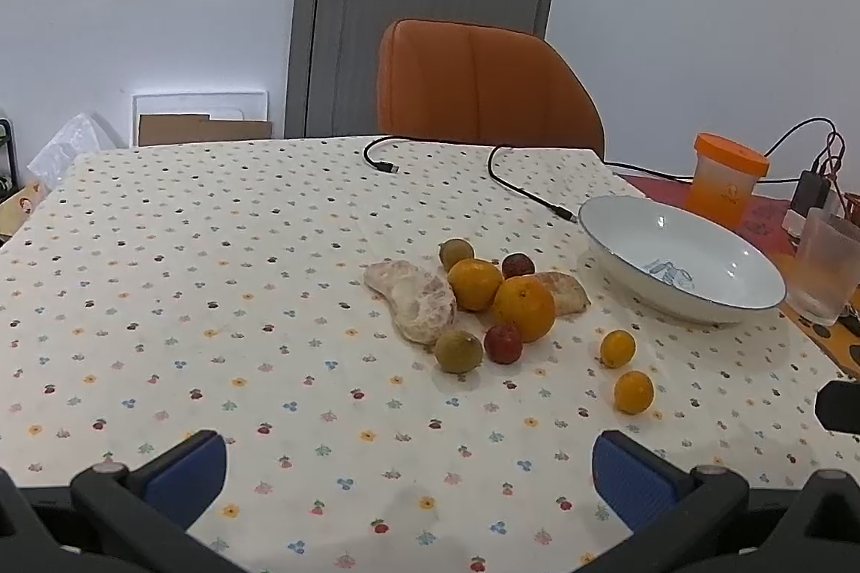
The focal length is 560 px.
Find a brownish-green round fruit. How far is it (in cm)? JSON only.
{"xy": [457, 352], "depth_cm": 31.3}
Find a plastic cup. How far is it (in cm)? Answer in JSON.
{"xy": [836, 251], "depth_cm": 40.8}
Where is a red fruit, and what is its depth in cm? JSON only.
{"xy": [503, 338], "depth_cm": 32.8}
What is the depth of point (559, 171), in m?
0.68
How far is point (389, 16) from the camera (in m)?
1.64
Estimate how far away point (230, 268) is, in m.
0.39
